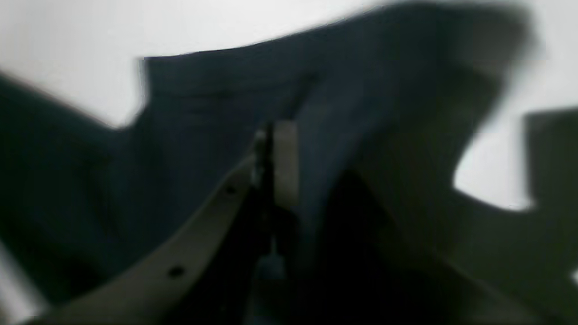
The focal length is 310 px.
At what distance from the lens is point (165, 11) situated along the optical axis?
17.4cm

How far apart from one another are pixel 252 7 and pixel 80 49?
0.172 metres

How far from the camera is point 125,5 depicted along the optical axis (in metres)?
0.197

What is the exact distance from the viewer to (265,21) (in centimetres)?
13.3

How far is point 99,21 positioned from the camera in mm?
215

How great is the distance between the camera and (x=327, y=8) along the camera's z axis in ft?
0.389

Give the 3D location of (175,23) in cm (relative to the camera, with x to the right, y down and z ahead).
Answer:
(-6.2, -7.6, 16.9)

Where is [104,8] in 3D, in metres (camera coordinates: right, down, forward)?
(-0.126, -0.105, 0.211)

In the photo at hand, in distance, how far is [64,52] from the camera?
9.85 inches

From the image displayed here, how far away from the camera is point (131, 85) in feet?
0.648

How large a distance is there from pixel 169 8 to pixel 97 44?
3.31 inches

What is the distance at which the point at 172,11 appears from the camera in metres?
0.170

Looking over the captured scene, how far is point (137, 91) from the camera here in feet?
0.636

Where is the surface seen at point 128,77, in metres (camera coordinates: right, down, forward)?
(-0.102, -0.054, 0.199)
